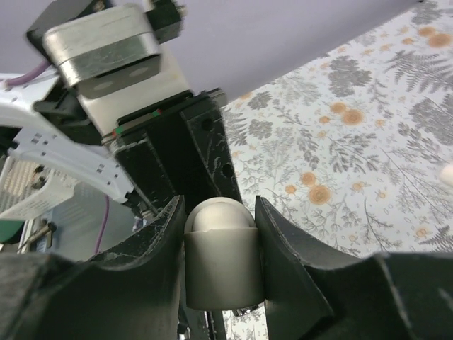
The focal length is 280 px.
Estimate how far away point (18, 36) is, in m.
0.571
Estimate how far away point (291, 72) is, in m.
0.704
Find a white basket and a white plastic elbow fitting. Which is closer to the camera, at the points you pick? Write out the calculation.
White basket: at (23, 202), depth ≈ 77.8 cm
White plastic elbow fitting: at (224, 275), depth ≈ 10.7 cm
Depths: 10.7 < 77.8
Closer to the camera: white plastic elbow fitting
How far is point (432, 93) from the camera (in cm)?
51.4
